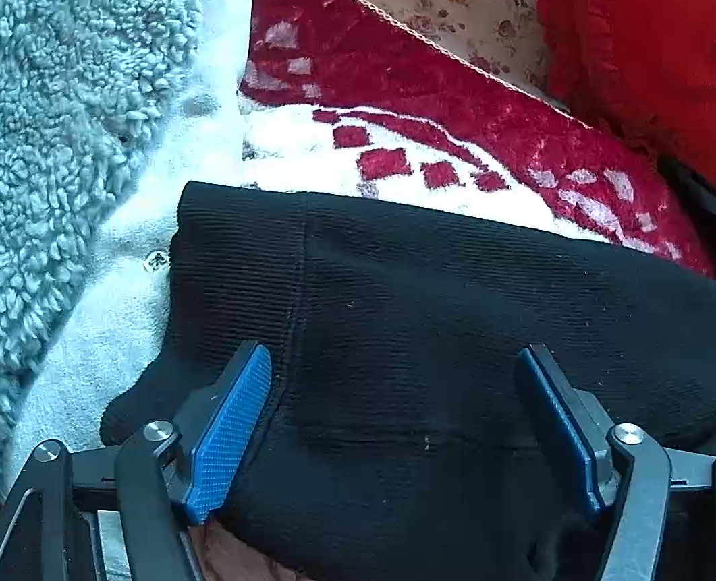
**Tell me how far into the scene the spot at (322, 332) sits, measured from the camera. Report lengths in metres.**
0.134 metres

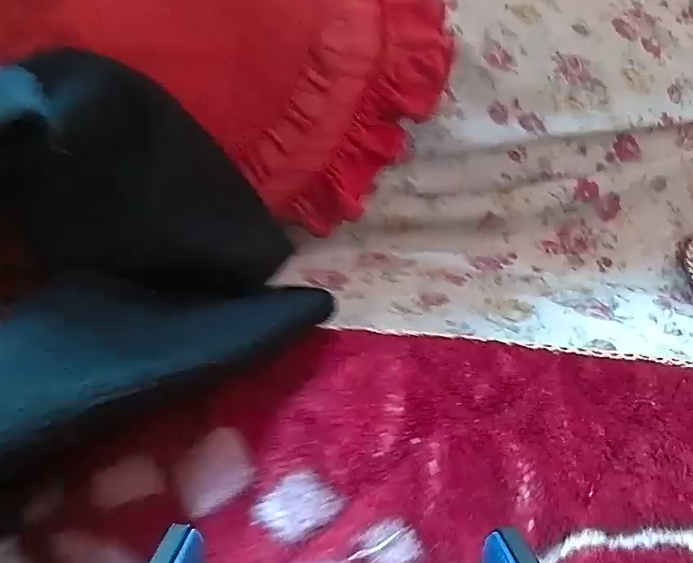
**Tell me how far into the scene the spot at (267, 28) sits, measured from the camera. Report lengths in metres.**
0.243 metres

